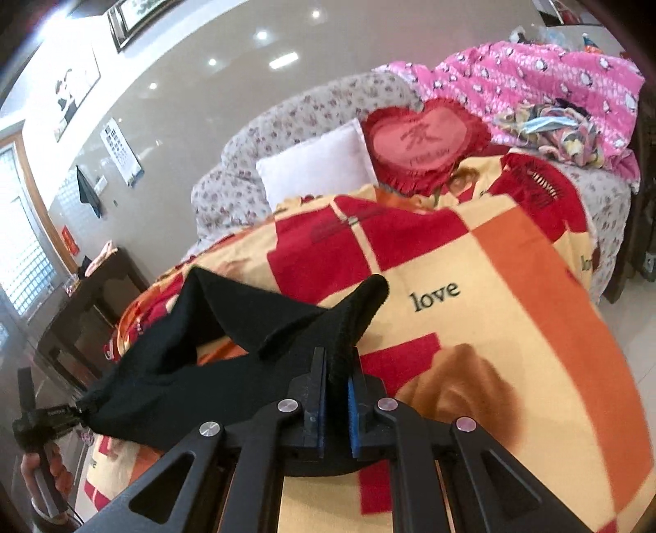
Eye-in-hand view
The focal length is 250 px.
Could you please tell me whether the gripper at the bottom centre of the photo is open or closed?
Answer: Its jaws are closed, pinching a piece of fabric between them.
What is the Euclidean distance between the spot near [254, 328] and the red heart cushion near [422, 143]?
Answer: ~74.2 centimetres
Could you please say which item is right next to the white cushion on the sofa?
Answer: The red heart-shaped cushion is right next to the white cushion.
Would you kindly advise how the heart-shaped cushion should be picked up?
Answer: Please grip its soft padded body gently rather than pulling on the frilly edge, so that the trim isn't damaged.
